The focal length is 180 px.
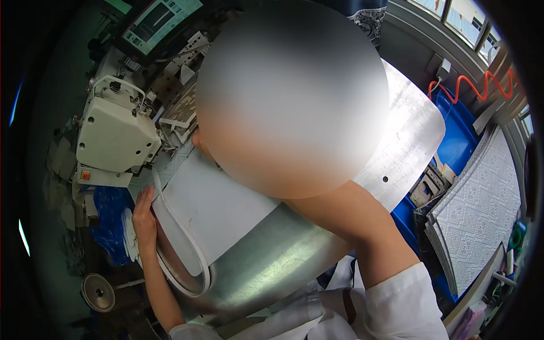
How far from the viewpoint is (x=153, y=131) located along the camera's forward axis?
262mm

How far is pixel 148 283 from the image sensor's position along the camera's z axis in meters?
0.283

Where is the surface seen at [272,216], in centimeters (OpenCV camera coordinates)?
(-0.1, 10.5, 45.3)

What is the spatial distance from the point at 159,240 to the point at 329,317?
449mm

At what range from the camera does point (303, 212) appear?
238 mm

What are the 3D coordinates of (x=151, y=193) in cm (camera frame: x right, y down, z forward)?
(-32.4, 4.3, 38.1)

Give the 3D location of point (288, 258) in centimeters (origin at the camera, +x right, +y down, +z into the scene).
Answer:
(4.5, 24.4, 48.2)

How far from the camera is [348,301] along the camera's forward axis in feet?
0.765

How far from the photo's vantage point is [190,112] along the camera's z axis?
35.4 cm

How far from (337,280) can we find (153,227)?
0.526m

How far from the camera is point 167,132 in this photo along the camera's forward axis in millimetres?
369

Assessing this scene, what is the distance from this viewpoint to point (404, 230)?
0.975ft

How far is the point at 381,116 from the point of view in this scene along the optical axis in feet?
1.752

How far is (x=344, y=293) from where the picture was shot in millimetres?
258
